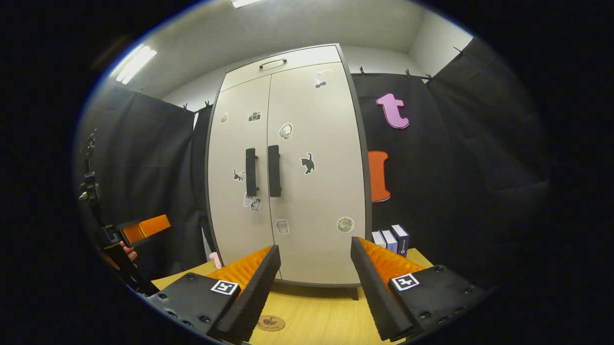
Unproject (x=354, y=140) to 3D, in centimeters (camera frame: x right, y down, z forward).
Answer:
(12.1, -9.3, 39.0)

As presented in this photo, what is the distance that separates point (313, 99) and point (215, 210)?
1.729 ft

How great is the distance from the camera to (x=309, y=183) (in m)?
0.413

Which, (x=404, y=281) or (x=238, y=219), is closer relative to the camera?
(x=404, y=281)

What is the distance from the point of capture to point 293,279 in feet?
1.395

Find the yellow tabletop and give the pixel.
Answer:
[318, 316]

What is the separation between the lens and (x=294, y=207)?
421 millimetres

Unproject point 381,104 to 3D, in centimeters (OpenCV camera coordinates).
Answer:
(47.8, -50.1, 86.3)

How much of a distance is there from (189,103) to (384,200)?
2190 mm

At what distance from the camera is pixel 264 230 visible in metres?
0.442

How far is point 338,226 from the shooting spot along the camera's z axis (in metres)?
0.389

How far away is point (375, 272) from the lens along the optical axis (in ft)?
0.263

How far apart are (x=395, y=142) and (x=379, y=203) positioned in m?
0.416

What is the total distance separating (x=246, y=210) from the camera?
45.9 cm

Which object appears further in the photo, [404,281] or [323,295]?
[323,295]

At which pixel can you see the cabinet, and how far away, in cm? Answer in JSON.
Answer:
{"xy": [313, 206], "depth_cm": 40.7}

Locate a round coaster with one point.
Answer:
(271,322)

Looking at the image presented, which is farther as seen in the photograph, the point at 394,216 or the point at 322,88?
the point at 394,216

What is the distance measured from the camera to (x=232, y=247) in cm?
47.0

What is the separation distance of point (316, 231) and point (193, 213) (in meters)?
1.056
